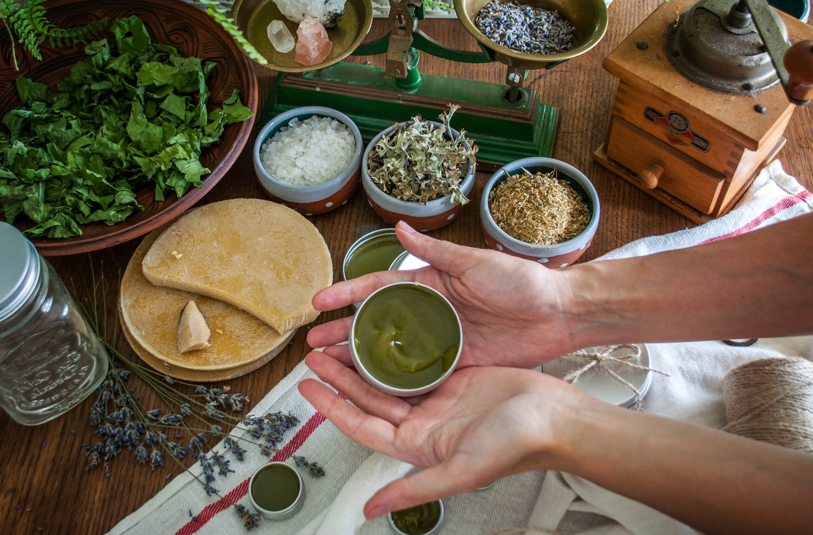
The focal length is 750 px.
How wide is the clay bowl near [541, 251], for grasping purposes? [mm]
87 millimeters wide.
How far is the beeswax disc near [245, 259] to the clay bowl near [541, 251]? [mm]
It's about 217 millimeters.
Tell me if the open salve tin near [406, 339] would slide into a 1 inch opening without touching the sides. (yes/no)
no
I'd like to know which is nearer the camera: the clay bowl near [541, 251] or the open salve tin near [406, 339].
The closer one is the open salve tin.
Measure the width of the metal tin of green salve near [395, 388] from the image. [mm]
About 66 millimeters, judging by the image.
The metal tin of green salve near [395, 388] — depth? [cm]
42.9 centimeters from the camera.
